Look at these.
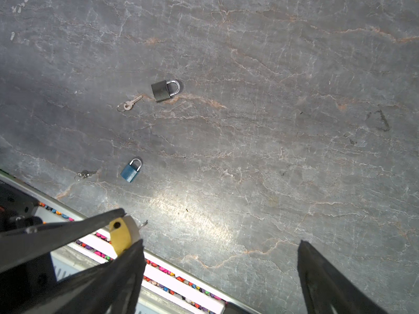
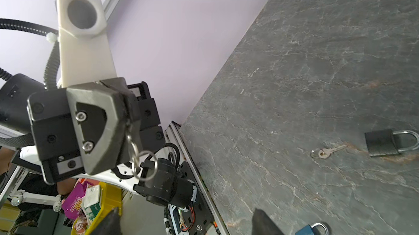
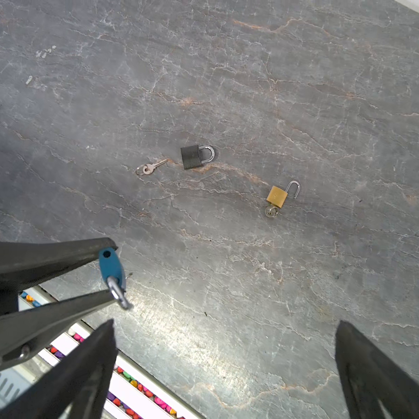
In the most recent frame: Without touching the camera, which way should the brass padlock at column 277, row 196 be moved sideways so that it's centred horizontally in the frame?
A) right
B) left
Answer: B) left
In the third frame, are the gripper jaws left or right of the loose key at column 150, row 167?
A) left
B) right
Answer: B) right
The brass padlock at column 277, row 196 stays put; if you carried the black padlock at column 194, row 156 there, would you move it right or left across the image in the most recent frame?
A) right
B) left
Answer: A) right
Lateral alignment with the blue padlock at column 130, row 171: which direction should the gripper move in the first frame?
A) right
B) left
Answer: B) left
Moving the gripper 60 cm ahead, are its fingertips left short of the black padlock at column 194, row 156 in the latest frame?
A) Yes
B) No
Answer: B) No
